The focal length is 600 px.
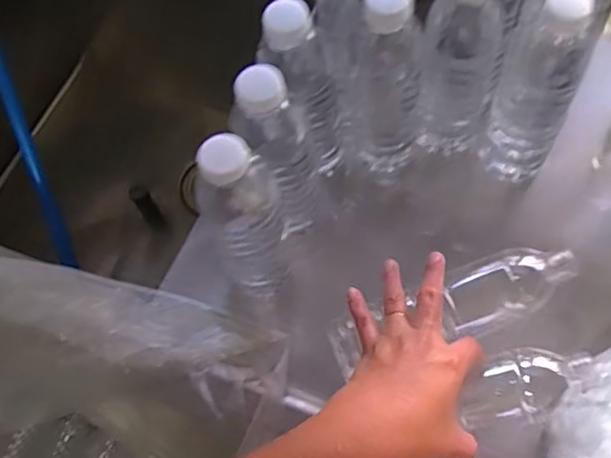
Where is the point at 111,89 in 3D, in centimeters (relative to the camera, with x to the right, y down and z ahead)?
(-37.0, -26.4, 122.6)

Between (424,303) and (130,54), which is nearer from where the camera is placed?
(424,303)

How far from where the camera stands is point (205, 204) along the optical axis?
43.9 centimetres

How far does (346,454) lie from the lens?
0.358 metres

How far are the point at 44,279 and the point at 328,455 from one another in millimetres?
355

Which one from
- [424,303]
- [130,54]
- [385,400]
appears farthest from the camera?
[130,54]

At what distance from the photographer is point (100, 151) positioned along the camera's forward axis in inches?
49.96

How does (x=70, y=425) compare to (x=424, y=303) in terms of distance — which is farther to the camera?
(x=70, y=425)

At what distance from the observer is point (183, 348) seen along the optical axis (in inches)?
21.76

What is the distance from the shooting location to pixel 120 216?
137.5cm

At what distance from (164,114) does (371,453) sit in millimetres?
1092

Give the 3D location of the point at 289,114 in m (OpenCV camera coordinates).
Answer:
(-0.010, -0.086, 0.473)

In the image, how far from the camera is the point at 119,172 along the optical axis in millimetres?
1325

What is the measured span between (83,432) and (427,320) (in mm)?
708

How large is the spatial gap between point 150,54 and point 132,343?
82.0 centimetres

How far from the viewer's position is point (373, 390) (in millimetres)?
377

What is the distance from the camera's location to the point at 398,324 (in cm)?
42.7

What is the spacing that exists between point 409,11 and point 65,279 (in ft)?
1.268

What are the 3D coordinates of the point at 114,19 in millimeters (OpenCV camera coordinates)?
(-344, -378, 1168)

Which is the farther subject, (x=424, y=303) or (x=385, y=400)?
(x=424, y=303)

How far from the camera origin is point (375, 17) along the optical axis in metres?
0.437

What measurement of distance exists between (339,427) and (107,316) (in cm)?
30.7

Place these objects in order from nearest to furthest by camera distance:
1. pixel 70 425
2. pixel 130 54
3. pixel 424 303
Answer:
1. pixel 424 303
2. pixel 70 425
3. pixel 130 54
